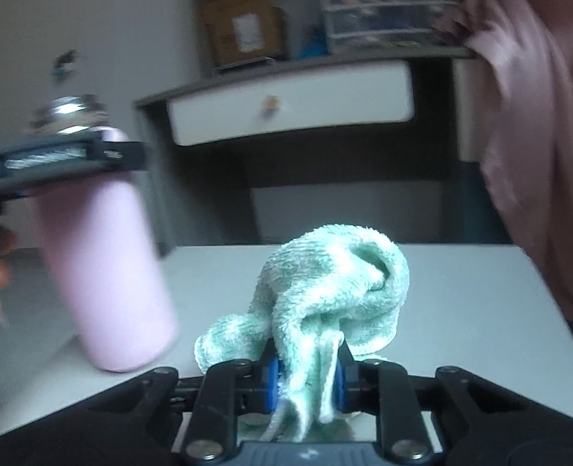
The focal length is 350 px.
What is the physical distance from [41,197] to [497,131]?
2.306 ft

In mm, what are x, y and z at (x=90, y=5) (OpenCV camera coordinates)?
(-1082, -1267, 1399)

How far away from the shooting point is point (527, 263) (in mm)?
291

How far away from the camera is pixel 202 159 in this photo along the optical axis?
116.1cm

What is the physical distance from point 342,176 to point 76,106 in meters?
1.248

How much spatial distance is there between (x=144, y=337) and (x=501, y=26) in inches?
31.67

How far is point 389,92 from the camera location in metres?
0.669

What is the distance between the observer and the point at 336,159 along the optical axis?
1354mm

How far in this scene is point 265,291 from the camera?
0.413ft

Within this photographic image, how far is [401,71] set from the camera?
0.642 meters

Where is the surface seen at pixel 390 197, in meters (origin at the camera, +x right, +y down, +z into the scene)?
(0.409, -0.146, 1.346)

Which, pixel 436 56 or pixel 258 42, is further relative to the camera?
pixel 258 42

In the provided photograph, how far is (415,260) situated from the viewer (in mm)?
341

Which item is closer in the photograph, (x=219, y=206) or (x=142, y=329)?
(x=142, y=329)

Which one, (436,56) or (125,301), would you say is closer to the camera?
(125,301)

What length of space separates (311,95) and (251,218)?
854 millimetres

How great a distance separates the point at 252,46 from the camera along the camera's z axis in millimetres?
1116

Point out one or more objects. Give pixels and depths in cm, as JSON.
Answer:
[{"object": "grey tabletop", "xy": [477, 306], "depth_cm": 25.1}, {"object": "whole bottle", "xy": [104, 258], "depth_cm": 20.7}, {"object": "pink curtain", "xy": [562, 126], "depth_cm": 50.7}]
